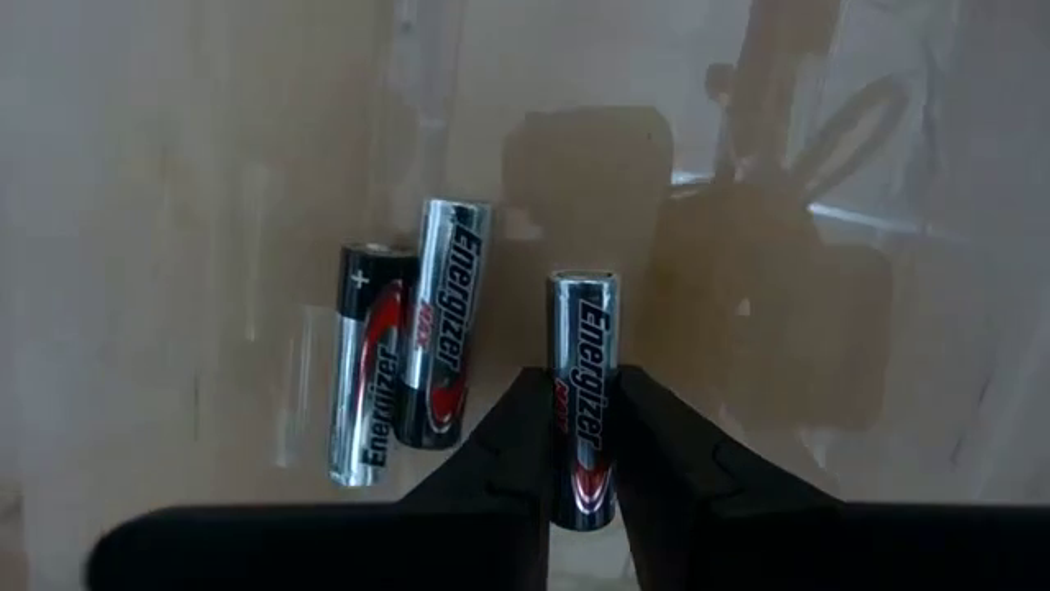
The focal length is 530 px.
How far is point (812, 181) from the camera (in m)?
0.11
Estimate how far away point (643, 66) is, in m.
0.10
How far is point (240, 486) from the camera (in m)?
0.13
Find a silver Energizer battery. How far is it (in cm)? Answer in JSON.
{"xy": [584, 386], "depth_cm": 9.0}
